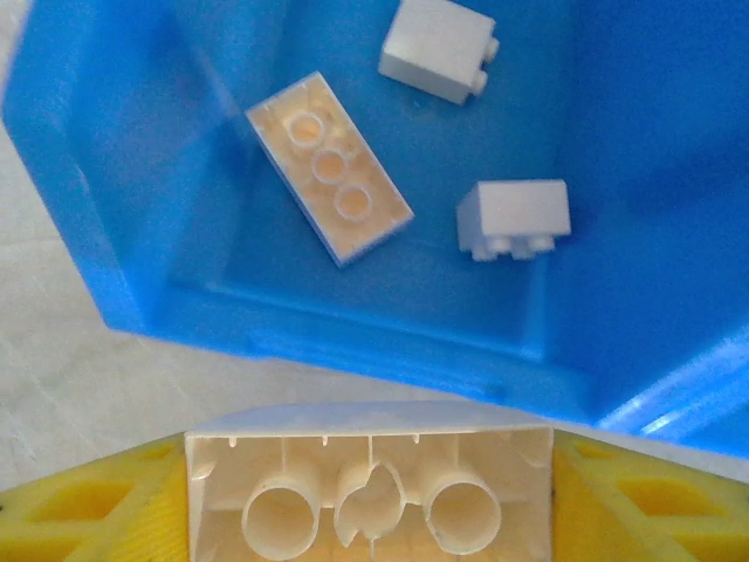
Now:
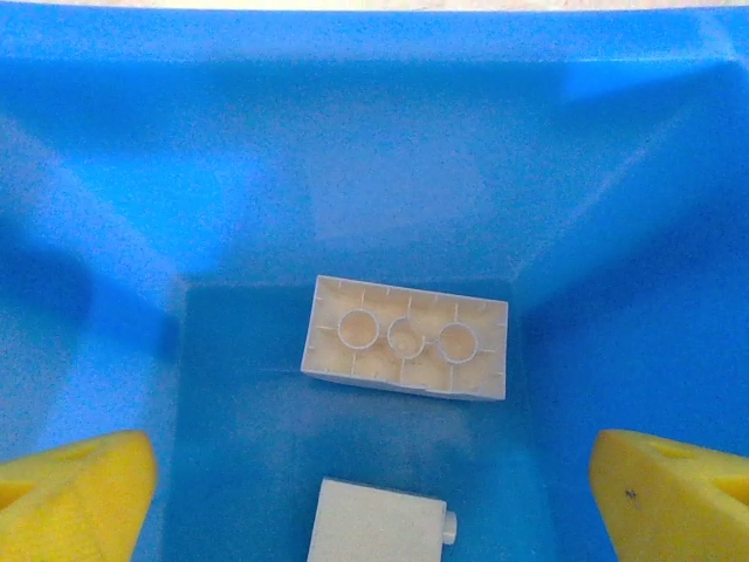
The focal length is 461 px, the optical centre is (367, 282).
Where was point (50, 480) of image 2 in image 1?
on the gripper
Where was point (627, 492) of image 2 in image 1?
on the gripper
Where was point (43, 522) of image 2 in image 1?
on the gripper
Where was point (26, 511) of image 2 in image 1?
on the gripper
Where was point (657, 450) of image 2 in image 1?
on the gripper
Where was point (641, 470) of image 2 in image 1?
on the gripper
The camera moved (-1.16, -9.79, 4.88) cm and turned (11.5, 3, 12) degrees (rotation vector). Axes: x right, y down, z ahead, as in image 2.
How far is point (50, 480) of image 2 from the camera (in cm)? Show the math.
In image 1: it moves with the camera, so can't triangulate
Depth by eye ≈ 7.0 cm
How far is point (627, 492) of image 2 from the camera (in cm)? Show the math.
In image 1: it moves with the camera, so can't triangulate
Depth by eye ≈ 8.1 cm
